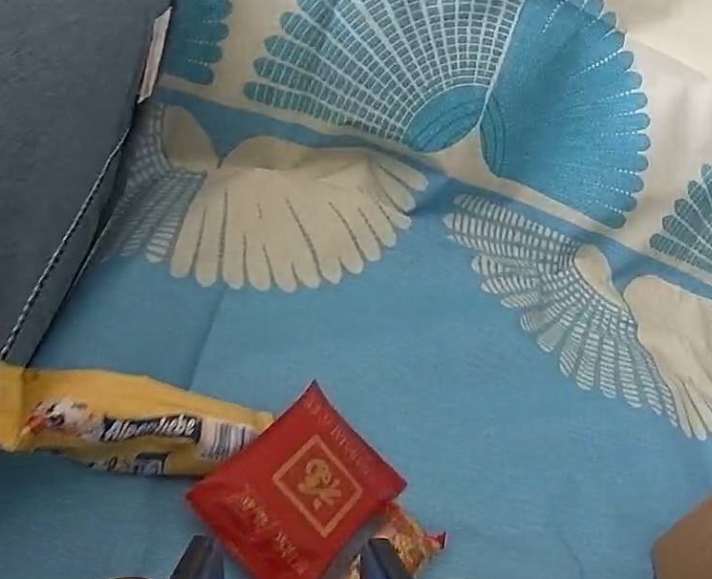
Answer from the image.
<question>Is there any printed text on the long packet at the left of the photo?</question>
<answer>Yes, the long packet has printed text on it.</answer>
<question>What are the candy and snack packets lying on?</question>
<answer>The packets are lying on a patterned cloth.</answer>
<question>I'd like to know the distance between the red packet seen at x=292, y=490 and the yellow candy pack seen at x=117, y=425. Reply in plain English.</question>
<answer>That's roughly 6.5cm.</answer>
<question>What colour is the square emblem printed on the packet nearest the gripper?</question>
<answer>Gold</answer>
